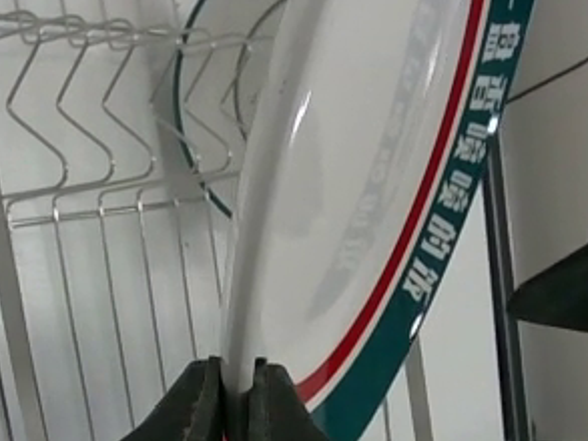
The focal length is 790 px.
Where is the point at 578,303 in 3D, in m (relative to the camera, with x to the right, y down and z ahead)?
(0.111, 0.033, 0.307)

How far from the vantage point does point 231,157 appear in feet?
1.793

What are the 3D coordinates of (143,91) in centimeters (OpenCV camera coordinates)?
(-9.8, -8.3, 51.4)

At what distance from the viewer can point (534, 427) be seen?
1.101 m

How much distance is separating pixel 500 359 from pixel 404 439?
29.9cm

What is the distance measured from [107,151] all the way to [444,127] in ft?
0.867

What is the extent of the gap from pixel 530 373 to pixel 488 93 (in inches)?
35.72

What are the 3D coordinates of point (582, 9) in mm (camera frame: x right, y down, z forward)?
(381, -278, 1068)

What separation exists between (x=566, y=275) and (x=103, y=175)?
288mm

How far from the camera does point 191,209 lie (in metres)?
0.536

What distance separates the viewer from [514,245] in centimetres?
112.1

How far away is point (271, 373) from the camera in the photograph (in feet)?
0.424

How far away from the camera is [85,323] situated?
1.492 feet

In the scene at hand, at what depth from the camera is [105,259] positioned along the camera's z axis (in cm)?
47.2

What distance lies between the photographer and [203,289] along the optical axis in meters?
0.536

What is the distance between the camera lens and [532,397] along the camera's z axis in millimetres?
1103

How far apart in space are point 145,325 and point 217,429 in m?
0.385
